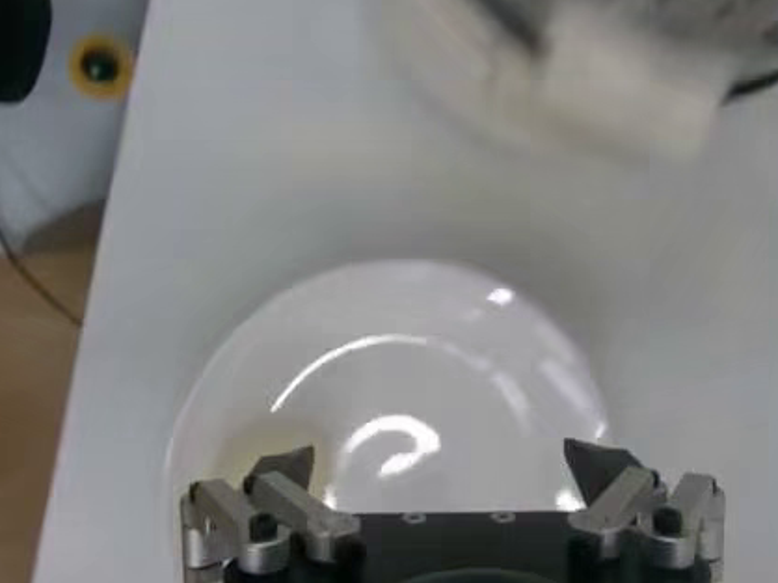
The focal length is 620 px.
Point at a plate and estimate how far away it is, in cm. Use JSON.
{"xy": [393, 390], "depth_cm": 43.0}
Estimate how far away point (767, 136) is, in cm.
49.3
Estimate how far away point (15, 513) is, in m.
1.088
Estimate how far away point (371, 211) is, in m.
0.431
